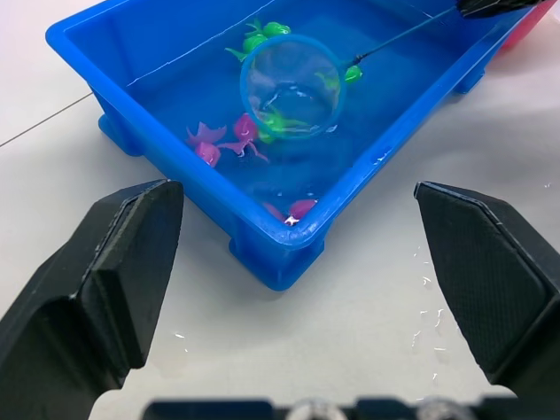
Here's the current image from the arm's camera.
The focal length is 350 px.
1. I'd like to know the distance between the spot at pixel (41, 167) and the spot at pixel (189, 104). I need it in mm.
117
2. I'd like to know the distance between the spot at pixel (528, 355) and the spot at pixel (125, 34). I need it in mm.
265
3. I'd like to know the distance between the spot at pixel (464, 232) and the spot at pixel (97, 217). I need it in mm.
77
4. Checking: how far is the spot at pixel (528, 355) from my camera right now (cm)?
6.2
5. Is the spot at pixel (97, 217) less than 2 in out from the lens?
Nope
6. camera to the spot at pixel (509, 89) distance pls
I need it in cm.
31.2
